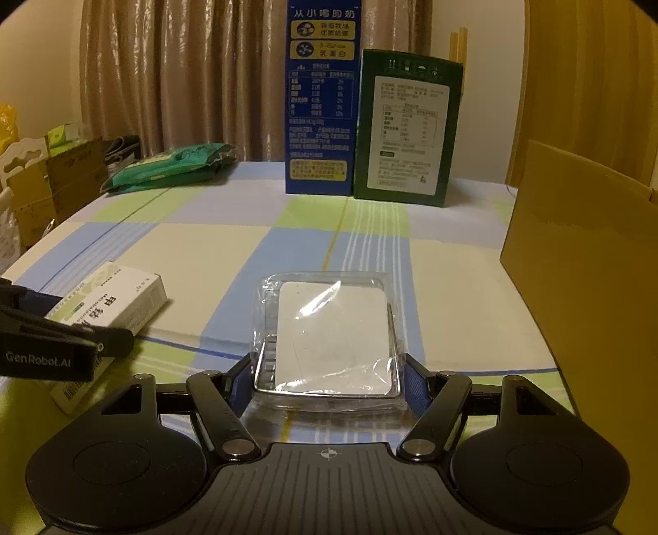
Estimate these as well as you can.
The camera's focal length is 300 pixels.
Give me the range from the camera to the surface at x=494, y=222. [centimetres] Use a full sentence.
Seen from the camera, the surface at x=494, y=222 lies at a depth of 36.4 centimetres.

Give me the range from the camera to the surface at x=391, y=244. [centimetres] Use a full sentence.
Seen from the camera, the surface at x=391, y=244 lies at a depth of 29.9 centimetres.

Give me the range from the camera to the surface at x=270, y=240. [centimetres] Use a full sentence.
Seen from the camera, the surface at x=270, y=240 lies at a depth of 29.8 centimetres.

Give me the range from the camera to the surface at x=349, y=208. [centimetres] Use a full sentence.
Seen from the camera, the surface at x=349, y=208 lies at a depth of 36.9 centimetres.

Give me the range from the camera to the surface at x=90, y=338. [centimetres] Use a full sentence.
Seen from the camera, the surface at x=90, y=338 lies at a depth of 12.7 centimetres.

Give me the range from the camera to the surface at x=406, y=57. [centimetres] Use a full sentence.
Seen from the camera, the surface at x=406, y=57 lies at a depth of 27.8 centimetres.

